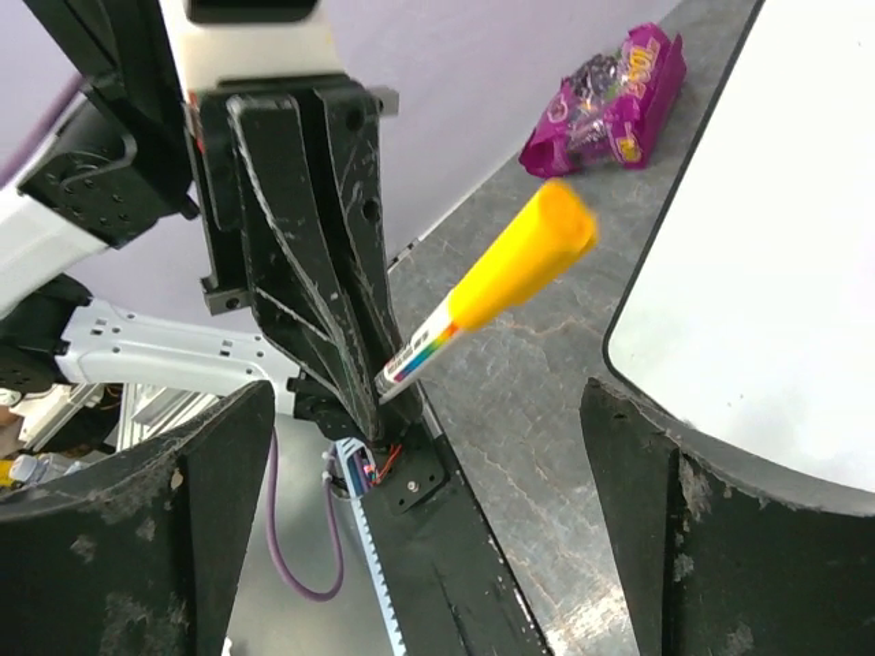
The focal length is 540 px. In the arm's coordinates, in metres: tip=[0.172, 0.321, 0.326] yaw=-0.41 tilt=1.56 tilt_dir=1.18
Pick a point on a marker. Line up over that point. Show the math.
Marker: pixel (554, 231)
Going straight down, the gripper lands at: (698, 594)
Gap right in the picture ≈ 0.057 m, after correcting for the viewing angle (in raw pixels, the point is left of the landing spot)
Gap up in the picture ≈ -0.014 m, after correcting for the viewing angle (in raw pixels, the point is above the landing spot)
Picture right, in the arm's axes = (cos(yaw), sin(yaw)) = (cos(-0.41), sin(-0.41)) = (0.917, -0.399)
Picture up, in the arm's axes = (-sin(yaw), cos(yaw)) = (0.399, 0.917)
Move = gap right * picture right + gap up * picture up = 0.057 * (0.917, -0.399) + (-0.014) * (0.399, 0.917) = (0.047, -0.036) m
New position = tip + move = (0.172, 0.321) + (0.047, -0.036) = (0.219, 0.285) m
Length of the move = sqrt(0.047^2 + (-0.036)^2) = 0.059 m
Lined up already (within 0.02 m)? 0.059 >= 0.02, so no
